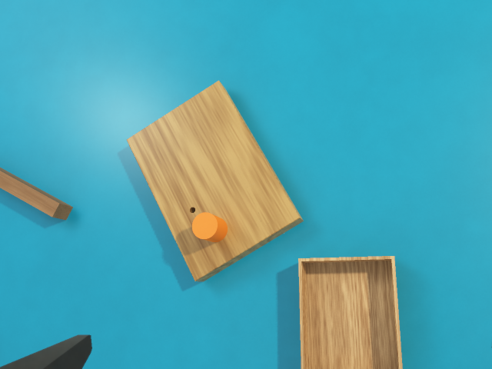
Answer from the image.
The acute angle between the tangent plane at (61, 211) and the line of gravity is 0°.
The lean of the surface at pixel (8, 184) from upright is 90°.
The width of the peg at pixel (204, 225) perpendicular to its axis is 2 centimetres.
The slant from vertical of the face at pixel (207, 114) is 90°.
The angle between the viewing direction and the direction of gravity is 20°.
